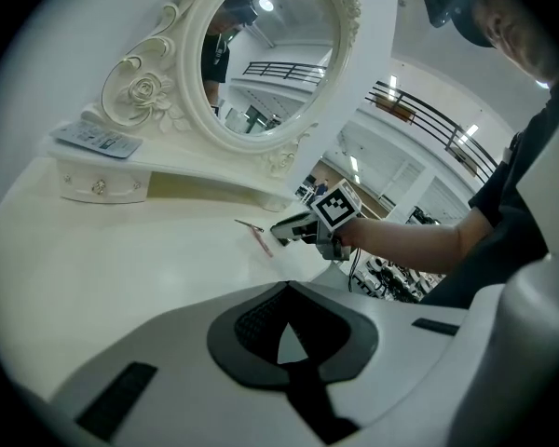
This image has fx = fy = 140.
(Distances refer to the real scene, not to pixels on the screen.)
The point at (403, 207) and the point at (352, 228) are 2.65 m apart.
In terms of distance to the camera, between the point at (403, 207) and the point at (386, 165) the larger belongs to the point at (386, 165).
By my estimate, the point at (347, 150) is 3.86 m from the camera.
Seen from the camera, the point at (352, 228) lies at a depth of 0.27 m.
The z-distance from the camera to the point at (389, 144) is 2.02 m.
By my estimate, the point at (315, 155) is 0.75 m from the camera.
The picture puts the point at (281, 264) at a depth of 0.34 m.
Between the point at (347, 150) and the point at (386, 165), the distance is 1.36 m.
